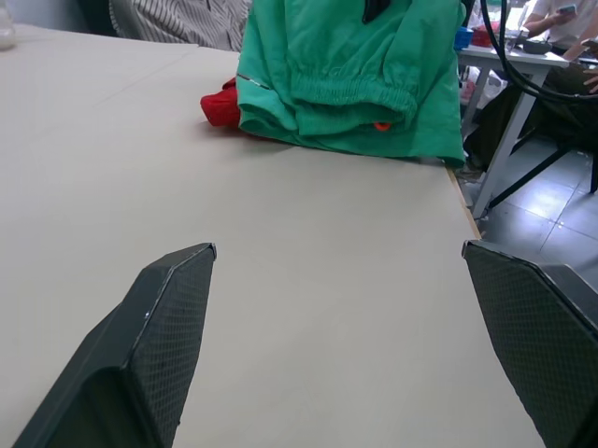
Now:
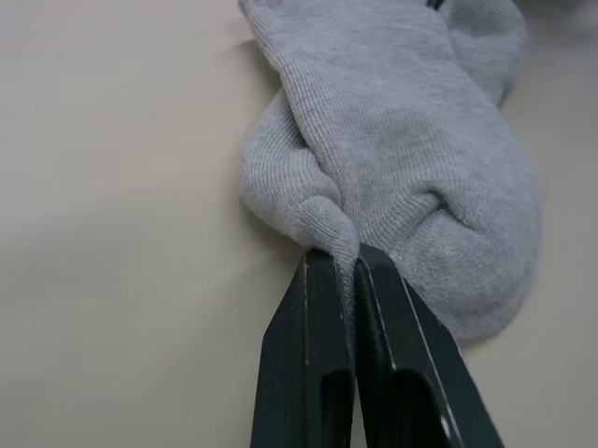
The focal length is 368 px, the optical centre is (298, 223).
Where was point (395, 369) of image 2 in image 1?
on the gripper
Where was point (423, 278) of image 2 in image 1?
out of view
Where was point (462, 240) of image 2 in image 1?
out of view
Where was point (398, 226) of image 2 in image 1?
out of view
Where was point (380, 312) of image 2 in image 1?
on the gripper
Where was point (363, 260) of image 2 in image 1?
on the gripper
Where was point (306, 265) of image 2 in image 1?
on the gripper
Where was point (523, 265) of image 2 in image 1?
out of view
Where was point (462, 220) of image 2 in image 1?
out of view
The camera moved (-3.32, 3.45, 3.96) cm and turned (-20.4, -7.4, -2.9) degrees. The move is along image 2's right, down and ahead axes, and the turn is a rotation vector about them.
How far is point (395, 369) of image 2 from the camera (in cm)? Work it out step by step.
Match in image 1: it moves with the camera, so can't triangulate
Depth by eye: about 5.8 cm
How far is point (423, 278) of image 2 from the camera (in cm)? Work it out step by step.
Match in image 1: out of view, so can't triangulate
Depth by eye: about 9.2 cm
